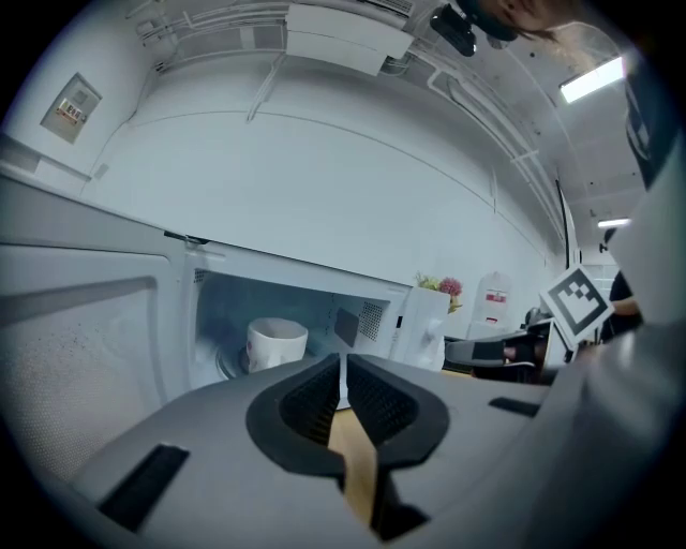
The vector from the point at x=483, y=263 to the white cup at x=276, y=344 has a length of seventy-eight inches.
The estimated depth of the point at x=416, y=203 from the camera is forty-seven inches.
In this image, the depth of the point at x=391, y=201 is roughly forty-five inches.
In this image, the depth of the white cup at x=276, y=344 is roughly eight inches.
